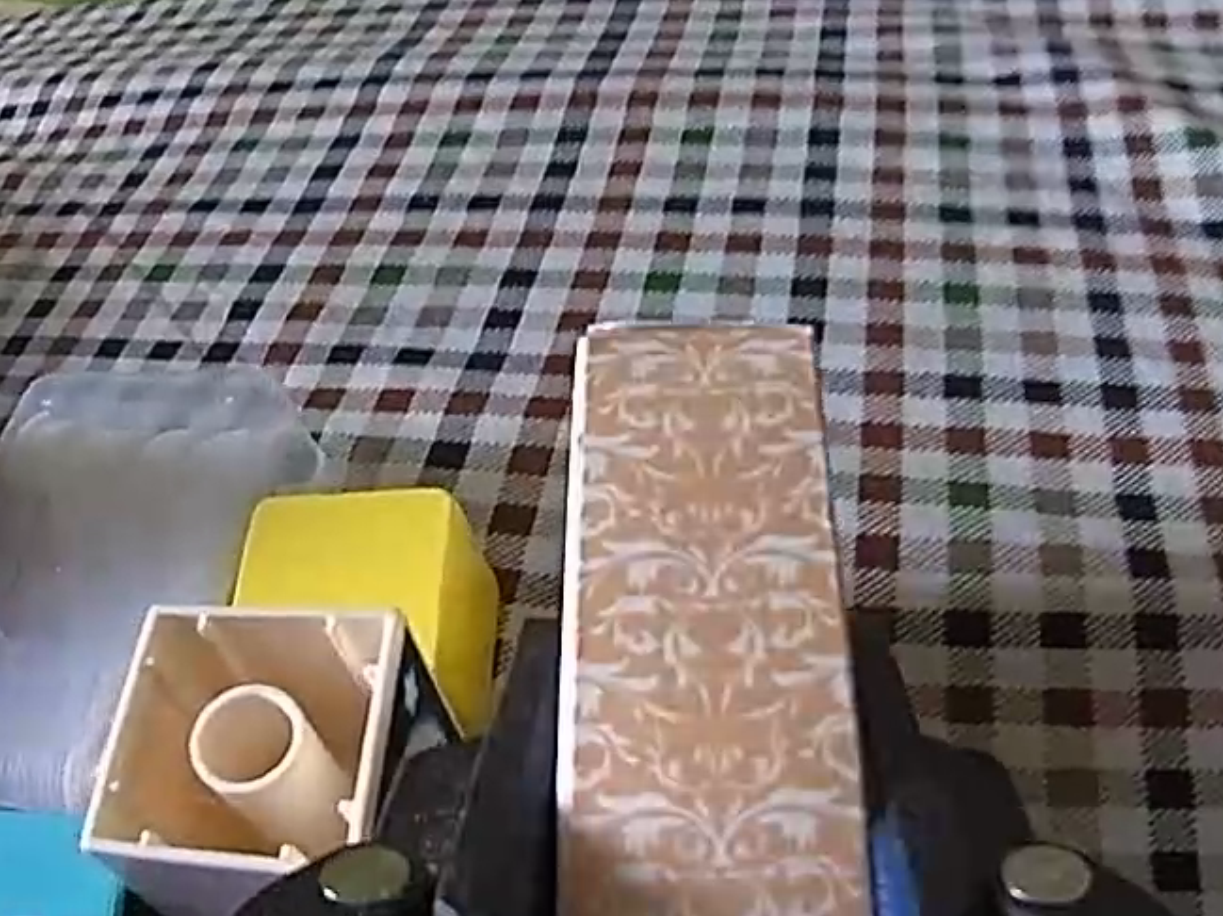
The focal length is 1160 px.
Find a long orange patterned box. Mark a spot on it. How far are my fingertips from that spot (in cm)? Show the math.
Where the fingertips would meet: at (700, 673), depth: about 12.9 cm
Long orange patterned box: at (703, 781), depth: about 8.9 cm
Forward = object depth - fingertip depth = 8.9 - 12.9 = -4.0 cm
Right of the fingertips: about 0.0 cm
Down from the fingertips: about -0.2 cm
Straight-line distance = sqrt(forward^2 + right^2 + down^2) = sqrt((-4.0)^2 + 0.0^2 + (-0.2)^2) = 4.0 cm
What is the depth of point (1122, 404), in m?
0.19
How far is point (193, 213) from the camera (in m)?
0.25
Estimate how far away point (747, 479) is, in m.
0.11
